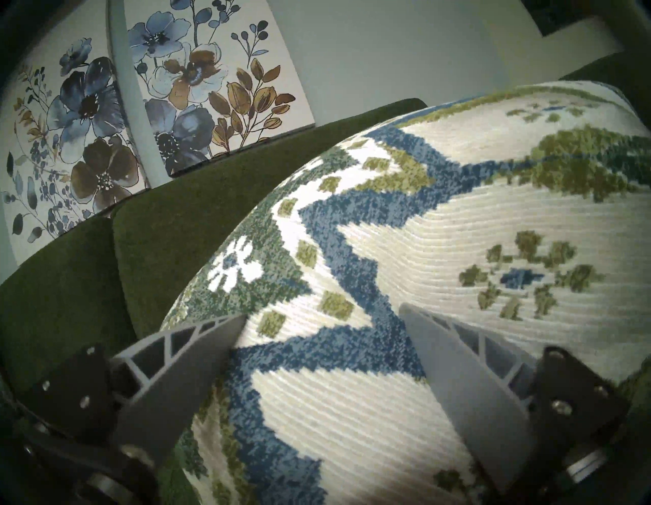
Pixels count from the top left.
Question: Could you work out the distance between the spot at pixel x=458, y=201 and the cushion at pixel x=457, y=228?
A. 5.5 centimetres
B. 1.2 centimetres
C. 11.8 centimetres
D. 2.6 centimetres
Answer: B

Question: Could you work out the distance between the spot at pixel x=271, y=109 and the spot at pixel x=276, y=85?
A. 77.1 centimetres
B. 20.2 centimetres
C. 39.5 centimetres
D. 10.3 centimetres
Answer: D

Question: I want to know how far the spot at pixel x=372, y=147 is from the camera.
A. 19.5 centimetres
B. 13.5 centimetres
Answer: B

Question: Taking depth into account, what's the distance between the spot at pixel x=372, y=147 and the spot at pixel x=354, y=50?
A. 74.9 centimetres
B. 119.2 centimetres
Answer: B

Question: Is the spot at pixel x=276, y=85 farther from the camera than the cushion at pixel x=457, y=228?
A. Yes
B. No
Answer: A

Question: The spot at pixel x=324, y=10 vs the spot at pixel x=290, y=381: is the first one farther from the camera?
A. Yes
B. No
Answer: A

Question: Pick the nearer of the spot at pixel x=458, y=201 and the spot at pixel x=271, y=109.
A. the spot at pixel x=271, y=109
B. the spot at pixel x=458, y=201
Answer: B

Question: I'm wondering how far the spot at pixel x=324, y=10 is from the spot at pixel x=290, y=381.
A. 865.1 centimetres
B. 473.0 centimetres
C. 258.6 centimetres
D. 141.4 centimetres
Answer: D

